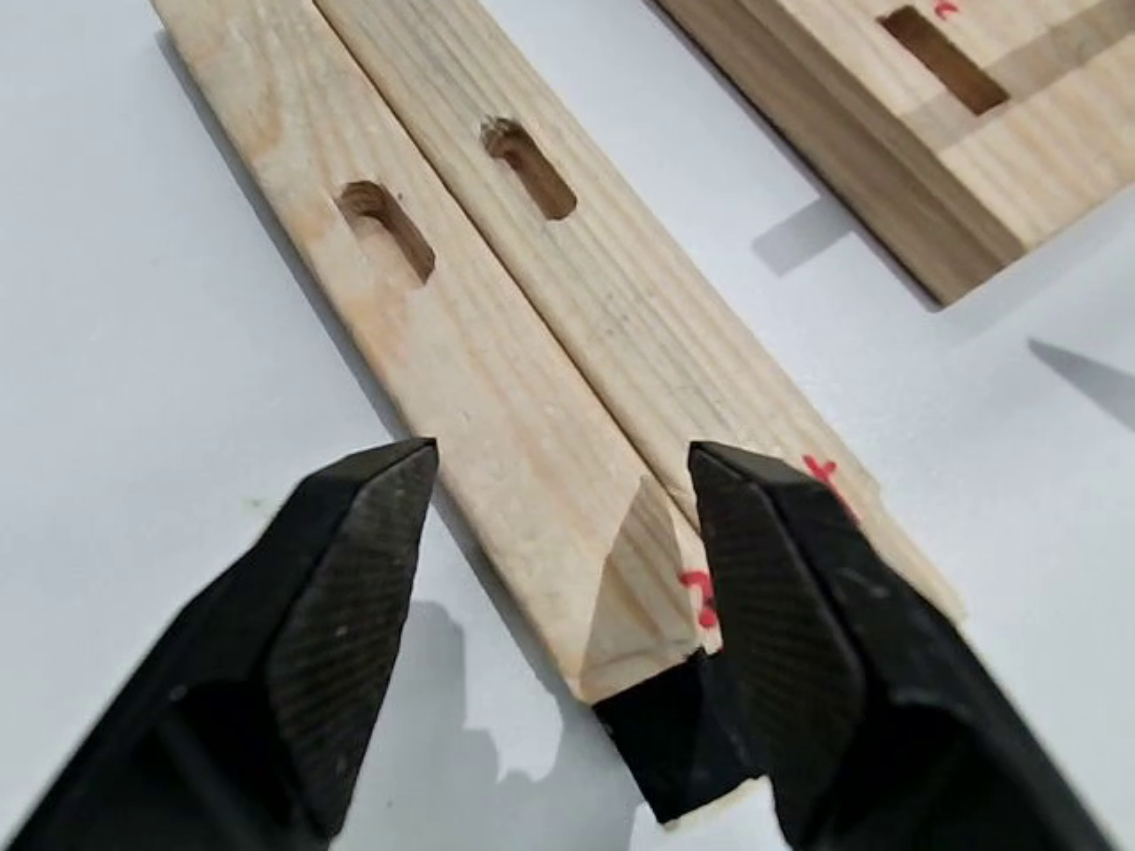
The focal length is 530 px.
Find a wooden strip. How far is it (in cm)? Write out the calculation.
Location: (586, 536)
Edges: (369, 361), (508, 274)
Span in pixels = √((508 - 369)² + (361 - 274)²) = 164 px
Physical span ≈ 3.6 cm
Distance = focal length × physical span / span in pixels = 530 × 3.6 / 164 = 11.6 cm
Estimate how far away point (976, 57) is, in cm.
13.4
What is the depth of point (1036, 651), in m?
0.120
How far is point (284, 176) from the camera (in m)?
0.126
